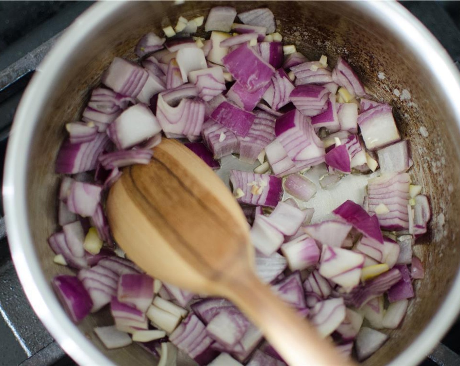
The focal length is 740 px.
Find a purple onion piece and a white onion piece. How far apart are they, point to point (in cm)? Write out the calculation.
Purple onion piece: at (248, 68), depth ≈ 29.6 cm
White onion piece: at (133, 126), depth ≈ 28.8 cm
Gap across the image ≈ 5.1 cm
Depth gap = 29.6 - 28.8 = 0.8 cm
Distance = √(gap across the image² + depth gap²) = √(5.1² + 0.8²) = 5.2 cm
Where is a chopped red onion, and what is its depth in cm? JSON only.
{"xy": [390, 200], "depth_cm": 30.3}
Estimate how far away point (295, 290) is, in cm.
28.5
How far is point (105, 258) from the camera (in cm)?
29.0
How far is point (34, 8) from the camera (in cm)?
32.1
